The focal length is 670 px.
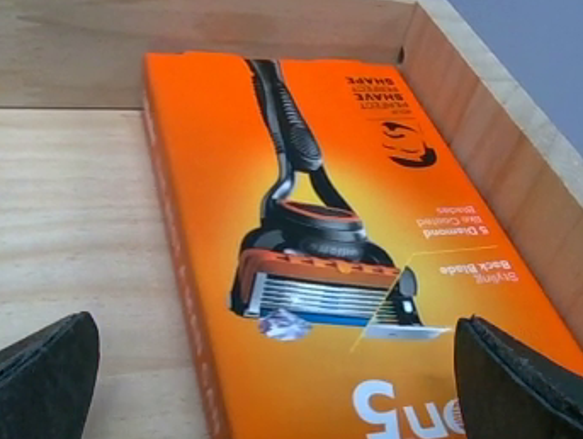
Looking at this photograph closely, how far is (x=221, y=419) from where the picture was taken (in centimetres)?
14.8

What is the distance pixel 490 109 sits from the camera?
0.216m

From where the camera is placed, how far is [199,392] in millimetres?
173

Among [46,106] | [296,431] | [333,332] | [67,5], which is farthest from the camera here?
[46,106]

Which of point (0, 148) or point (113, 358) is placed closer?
point (113, 358)

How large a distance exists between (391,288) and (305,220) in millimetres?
32

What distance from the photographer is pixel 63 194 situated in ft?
0.702

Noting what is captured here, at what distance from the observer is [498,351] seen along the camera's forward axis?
0.388 feet

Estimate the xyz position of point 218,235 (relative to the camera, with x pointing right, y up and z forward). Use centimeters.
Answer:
(-2.0, -0.5, 18.2)

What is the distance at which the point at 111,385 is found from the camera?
0.170 meters

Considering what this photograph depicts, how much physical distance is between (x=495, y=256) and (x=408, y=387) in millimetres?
60

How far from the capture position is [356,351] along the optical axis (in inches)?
6.41

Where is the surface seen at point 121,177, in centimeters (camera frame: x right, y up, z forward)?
(-5.7, 1.4, 22.5)

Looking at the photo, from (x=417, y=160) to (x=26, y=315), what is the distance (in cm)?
13.1

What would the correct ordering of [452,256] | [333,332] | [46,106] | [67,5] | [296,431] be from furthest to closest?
[46,106] → [67,5] → [452,256] → [333,332] → [296,431]

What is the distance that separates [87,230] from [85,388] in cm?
7.4

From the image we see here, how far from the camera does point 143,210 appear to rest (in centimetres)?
21.7

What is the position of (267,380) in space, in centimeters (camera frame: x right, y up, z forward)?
(-0.5, -3.7, 15.2)

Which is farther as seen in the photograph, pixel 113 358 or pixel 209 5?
pixel 209 5

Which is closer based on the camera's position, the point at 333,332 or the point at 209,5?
the point at 333,332

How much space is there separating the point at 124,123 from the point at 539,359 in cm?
17.9

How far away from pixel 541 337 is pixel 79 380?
119 millimetres

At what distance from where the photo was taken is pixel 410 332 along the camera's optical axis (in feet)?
0.560
